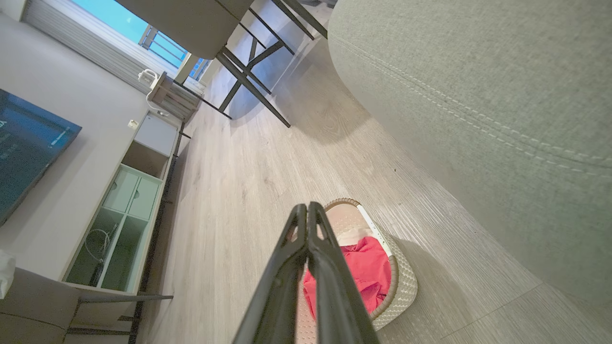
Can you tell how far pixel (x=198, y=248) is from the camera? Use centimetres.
127.2 cm
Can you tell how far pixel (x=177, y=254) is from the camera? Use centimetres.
145.9 cm
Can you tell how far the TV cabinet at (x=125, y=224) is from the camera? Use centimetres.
157.9 cm
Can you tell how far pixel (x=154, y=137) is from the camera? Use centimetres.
224.0 cm
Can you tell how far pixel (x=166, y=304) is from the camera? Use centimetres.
127.3 cm
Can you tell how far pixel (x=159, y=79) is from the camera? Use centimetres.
271.4 cm
